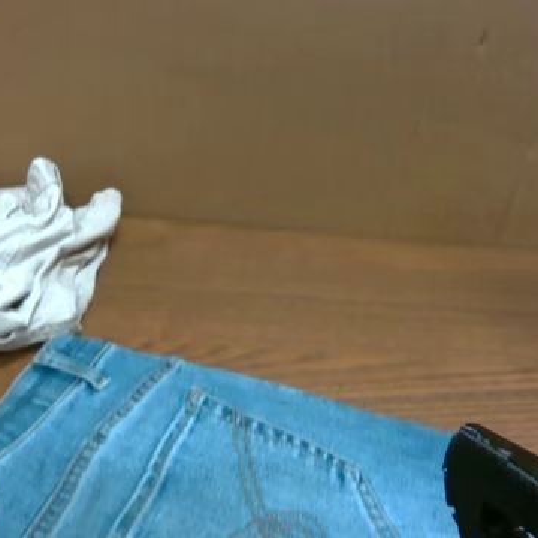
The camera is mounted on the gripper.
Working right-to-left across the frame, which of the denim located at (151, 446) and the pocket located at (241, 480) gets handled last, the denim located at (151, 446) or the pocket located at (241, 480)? the denim
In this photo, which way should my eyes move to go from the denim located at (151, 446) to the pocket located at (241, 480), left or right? right
